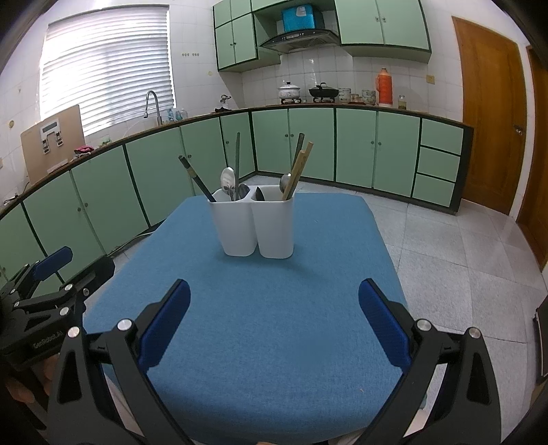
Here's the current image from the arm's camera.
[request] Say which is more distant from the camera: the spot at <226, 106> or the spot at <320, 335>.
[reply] The spot at <226, 106>.
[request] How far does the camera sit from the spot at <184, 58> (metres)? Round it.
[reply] Approx. 1.6 meters.
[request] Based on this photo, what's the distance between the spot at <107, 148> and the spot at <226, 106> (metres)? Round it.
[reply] Approx. 1.7 meters.
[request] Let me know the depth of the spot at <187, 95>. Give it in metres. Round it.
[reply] Approx. 1.9 meters.
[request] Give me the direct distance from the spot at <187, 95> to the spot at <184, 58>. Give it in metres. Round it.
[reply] Approx. 0.5 meters.
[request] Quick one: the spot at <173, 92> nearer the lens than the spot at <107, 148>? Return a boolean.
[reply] False
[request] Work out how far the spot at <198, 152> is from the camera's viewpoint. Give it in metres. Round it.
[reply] Approx. 1.6 meters.
